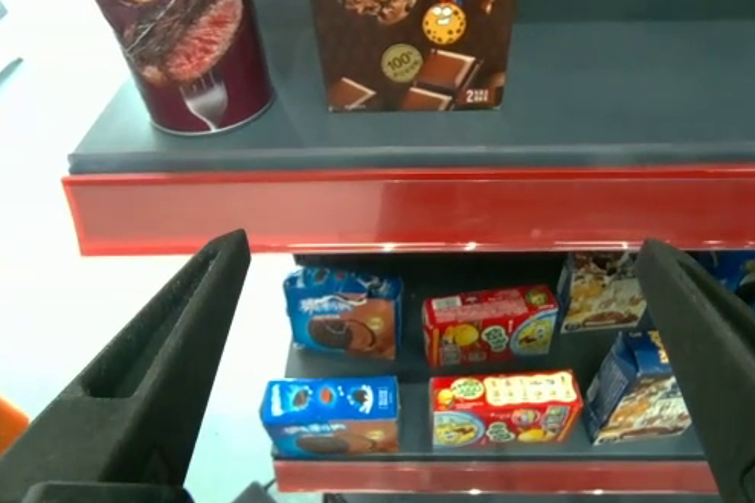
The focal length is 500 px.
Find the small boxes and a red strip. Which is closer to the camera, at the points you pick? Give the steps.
Small boxes: at (487, 329), depth: about 56.9 cm
Red strip: at (479, 206), depth: about 23.4 cm
Depths: 23.4 < 56.9
Closer: red strip
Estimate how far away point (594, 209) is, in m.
0.235
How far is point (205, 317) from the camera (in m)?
0.101
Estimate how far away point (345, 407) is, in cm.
48.5
